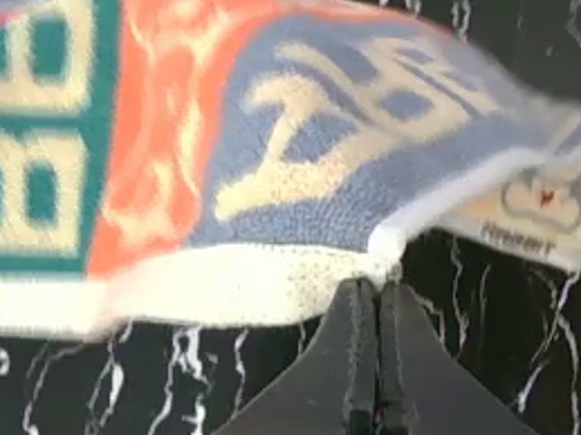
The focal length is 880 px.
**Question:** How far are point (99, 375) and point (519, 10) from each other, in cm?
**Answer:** It comes to 37.1 centimetres.

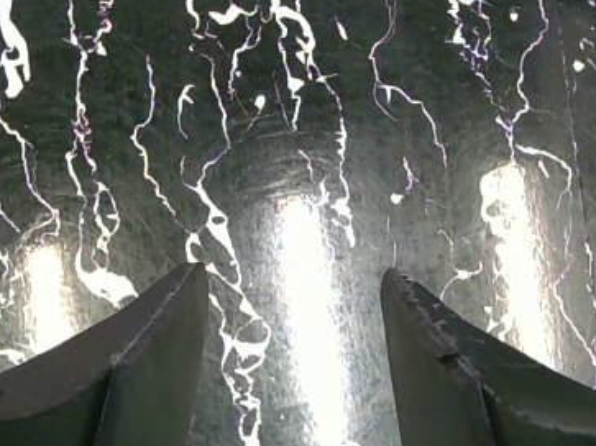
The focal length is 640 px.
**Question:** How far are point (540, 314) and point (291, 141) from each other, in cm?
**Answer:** It comes to 17.5 centimetres.

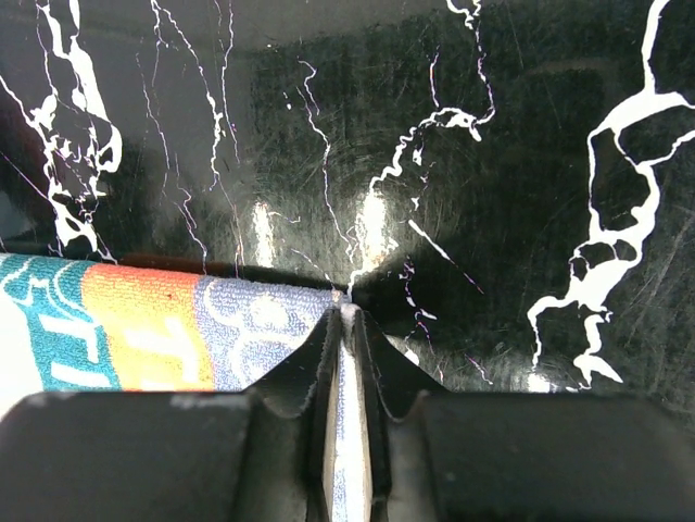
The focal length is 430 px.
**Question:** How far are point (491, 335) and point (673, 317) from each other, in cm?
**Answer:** It comes to 4.8 centimetres.

